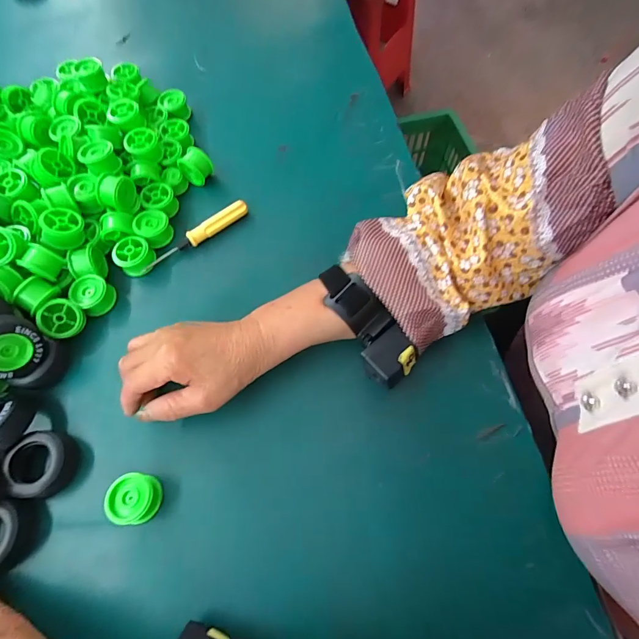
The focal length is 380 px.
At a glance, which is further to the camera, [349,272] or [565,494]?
[349,272]

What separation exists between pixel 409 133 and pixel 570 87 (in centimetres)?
119.8

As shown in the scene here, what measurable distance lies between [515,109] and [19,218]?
69.24 inches

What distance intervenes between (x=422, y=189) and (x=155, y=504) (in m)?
0.32

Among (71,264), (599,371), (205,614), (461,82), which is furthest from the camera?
(461,82)

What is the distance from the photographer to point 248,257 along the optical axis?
413 mm

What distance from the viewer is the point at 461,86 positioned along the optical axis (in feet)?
4.89

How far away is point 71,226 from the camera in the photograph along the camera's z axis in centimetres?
34.6

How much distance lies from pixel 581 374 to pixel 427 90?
1.57 metres

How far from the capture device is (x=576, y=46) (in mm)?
1508

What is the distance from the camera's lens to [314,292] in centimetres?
31.2

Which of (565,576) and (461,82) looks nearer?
(565,576)

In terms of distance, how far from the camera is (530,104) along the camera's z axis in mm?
1561

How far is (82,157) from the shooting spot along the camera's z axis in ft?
1.20

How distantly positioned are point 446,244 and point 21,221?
0.39 meters

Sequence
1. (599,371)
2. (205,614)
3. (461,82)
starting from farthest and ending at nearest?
1. (461,82)
2. (205,614)
3. (599,371)

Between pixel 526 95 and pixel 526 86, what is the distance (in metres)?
0.03

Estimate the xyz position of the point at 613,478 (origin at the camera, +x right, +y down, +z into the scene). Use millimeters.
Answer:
(158, 85, 203)

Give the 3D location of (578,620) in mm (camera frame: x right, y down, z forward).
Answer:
(175, 204, 256)

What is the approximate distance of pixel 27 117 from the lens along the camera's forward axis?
0.40 m

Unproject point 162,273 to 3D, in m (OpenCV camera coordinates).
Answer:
(-0.155, -0.045, 0.373)

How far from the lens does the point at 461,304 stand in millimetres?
292

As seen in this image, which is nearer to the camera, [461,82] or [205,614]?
[205,614]
